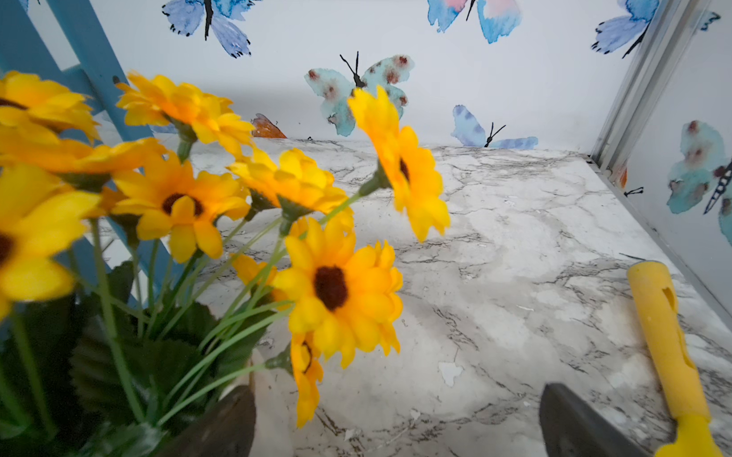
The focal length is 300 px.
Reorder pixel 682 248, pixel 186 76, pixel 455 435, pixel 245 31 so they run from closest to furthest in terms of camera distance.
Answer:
pixel 455 435, pixel 682 248, pixel 245 31, pixel 186 76

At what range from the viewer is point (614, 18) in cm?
34.4

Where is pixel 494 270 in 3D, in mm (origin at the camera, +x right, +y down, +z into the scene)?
(113, 34, 250)

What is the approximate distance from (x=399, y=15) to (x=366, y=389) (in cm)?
39.5

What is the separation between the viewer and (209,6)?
0.402m

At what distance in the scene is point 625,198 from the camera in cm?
40.0

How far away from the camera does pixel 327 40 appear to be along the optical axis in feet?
1.329

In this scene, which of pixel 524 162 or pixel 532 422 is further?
pixel 524 162

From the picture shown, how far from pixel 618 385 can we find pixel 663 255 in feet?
0.512

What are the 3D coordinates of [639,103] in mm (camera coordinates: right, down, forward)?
(363, -155, 369)

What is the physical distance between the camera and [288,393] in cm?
18.6

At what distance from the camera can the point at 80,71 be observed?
0.165 metres

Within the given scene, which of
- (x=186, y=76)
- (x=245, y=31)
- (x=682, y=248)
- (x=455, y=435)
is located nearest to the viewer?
(x=455, y=435)

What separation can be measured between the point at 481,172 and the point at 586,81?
19.4 centimetres

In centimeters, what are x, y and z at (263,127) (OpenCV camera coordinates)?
(-15.7, -14.8, 48.6)

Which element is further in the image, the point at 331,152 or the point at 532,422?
the point at 331,152

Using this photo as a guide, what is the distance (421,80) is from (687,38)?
1.020 feet

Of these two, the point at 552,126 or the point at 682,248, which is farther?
the point at 552,126

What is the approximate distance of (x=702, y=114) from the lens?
30.0 centimetres

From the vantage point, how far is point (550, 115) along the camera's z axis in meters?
0.416

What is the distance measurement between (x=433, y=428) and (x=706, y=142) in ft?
1.320

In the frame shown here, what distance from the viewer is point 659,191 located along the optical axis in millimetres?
347

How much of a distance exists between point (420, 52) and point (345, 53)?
0.101 meters
